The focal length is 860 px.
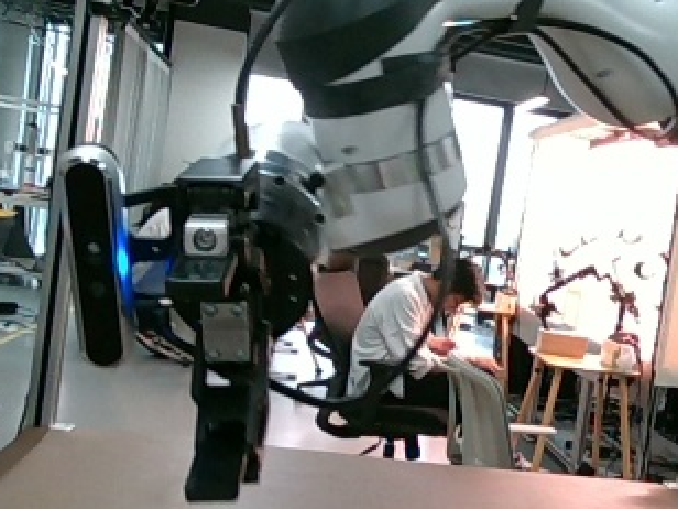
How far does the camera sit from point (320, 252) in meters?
0.528

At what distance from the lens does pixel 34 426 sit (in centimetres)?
144.8

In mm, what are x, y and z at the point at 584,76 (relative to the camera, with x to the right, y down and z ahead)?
(190, -139, 646)

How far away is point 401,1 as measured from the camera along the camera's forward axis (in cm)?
52.0

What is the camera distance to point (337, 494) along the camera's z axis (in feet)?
4.341

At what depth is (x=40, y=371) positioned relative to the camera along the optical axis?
145.2 cm

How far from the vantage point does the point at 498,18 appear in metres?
0.579

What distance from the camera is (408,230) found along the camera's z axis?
539 millimetres

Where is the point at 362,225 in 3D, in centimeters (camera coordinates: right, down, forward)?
(1.6, -1.8, 53.9)

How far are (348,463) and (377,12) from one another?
3.643 ft

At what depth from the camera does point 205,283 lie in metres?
0.449

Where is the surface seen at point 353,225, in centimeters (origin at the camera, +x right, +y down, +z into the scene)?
(1.1, -1.8, 53.9)

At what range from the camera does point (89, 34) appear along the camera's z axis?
4.706 ft
